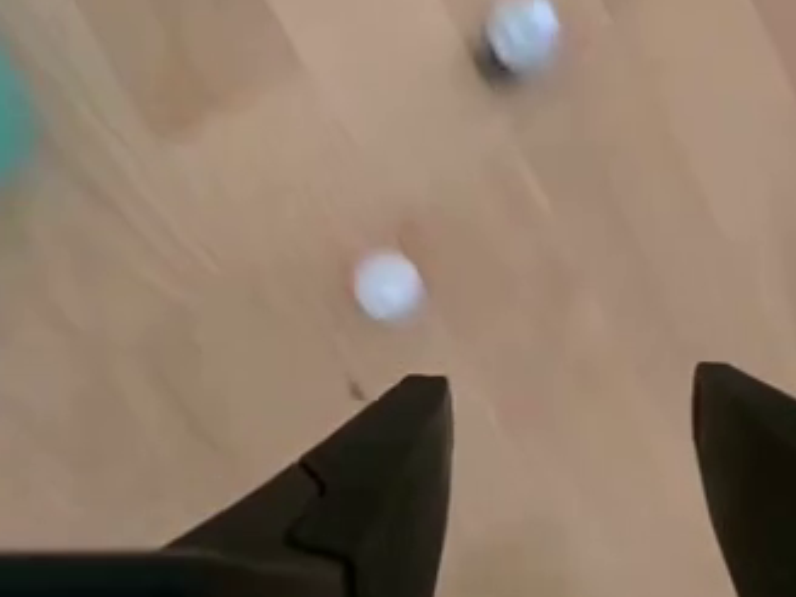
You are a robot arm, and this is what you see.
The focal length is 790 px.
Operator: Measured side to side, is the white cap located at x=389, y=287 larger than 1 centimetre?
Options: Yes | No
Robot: Yes
